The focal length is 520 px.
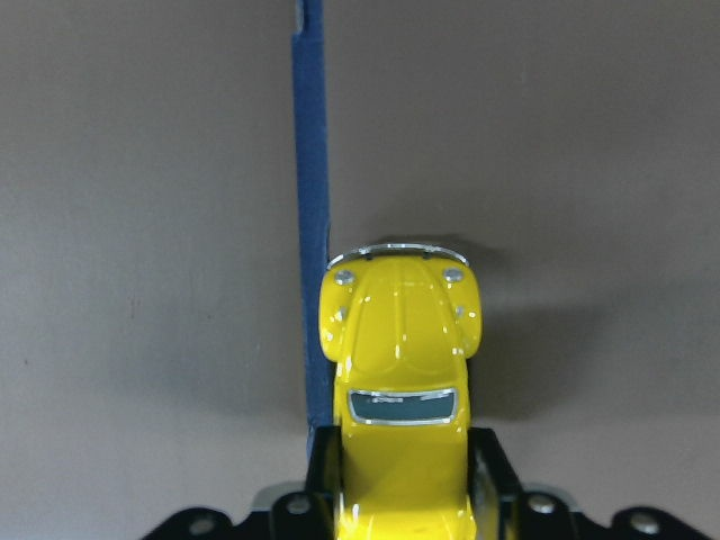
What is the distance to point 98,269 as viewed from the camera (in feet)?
0.57

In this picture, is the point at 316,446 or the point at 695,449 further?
the point at 695,449

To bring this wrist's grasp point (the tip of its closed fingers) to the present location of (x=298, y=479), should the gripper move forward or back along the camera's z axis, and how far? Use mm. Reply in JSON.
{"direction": "forward", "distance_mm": 23}

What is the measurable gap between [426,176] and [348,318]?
5.4cm

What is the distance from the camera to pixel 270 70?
16.2 centimetres

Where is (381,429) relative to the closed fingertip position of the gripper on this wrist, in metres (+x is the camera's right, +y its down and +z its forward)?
(-0.008, -0.017, -0.025)

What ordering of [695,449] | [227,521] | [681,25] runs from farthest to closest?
[695,449]
[681,25]
[227,521]

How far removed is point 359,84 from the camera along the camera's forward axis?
0.532ft

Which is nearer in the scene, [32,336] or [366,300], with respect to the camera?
[366,300]

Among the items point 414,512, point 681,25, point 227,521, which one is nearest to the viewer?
point 227,521

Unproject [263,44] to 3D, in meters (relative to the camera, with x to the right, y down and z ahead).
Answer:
(-0.031, -0.070, 0.161)

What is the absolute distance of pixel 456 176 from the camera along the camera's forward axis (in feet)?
0.54

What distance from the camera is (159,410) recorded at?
0.596 feet

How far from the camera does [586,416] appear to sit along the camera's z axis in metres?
0.18

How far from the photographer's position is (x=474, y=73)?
16.0 cm

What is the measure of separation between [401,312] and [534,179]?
6.4 cm

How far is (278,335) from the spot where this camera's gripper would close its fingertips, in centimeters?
5.7

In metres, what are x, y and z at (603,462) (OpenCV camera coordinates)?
(0.082, 0.065, 0.178)

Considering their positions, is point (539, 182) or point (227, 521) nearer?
point (227, 521)

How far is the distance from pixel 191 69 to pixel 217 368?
9.8cm

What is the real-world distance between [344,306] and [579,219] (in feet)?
0.27

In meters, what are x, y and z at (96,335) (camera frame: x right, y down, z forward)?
(-0.091, 0.022, 0.178)

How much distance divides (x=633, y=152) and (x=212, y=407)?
16.1cm

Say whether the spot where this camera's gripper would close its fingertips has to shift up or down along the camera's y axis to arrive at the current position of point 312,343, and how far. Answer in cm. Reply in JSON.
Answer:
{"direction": "up", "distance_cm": 3.3}

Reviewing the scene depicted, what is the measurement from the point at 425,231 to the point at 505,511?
8.6 cm

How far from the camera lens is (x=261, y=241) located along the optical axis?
17.1 cm

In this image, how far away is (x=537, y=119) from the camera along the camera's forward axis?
16.2 cm
